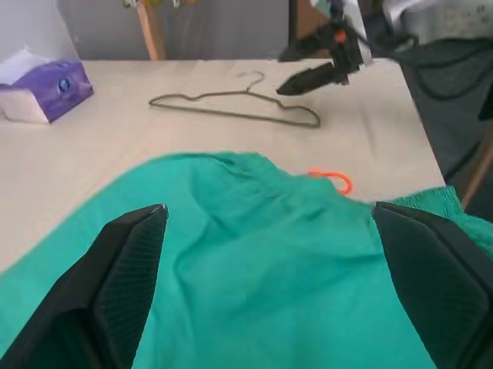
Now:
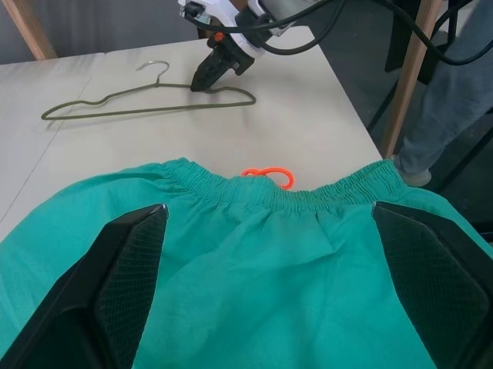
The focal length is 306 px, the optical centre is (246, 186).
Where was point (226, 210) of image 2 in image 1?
[285, 199]
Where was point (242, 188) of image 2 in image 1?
[303, 185]
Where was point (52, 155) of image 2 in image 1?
[149, 134]
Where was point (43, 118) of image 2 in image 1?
[150, 103]
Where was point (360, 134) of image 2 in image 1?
[429, 161]
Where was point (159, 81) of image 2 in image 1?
[248, 90]
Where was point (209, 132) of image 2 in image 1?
[283, 137]
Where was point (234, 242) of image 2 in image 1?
[287, 226]
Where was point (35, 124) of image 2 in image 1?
[142, 108]
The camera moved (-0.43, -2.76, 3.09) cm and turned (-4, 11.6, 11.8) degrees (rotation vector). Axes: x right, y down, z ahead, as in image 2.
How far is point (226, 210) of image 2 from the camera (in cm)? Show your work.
In image 1: (285, 199)
Lens distortion: small
Corrected for the turn = (285, 199) rotated by (4, -11.6, -11.8) degrees = (223, 176)
Shift in y = 176 - 210 = -34 px
Pixels from centre = 176 - 186 = -10 px
Depth = (focal length × move down - pixels from centre × move ahead) / shift = (306 × (-2.76) - (-10) × 3.09) / (-34) = (-844.56 - (-30.9)) / (-34) = -813.66 / (-34) = 23.9 cm
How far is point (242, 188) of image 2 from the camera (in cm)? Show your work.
In image 1: (303, 185)
Lens distortion: small
Corrected for the turn = (303, 185) rotated by (4, -11.6, -11.8) degrees = (237, 159)
Shift in y = 159 - 188 = -29 px
Pixels from centre = 159 - 186 = -27 px
Depth = (focal length × move down - pixels from centre × move ahead) / shift = (306 × (-2.76) - (-27) × 3.09) / (-29) = (-844.56 - (-83.43)) / (-29) = -761.13 / (-29) = 26.2 cm
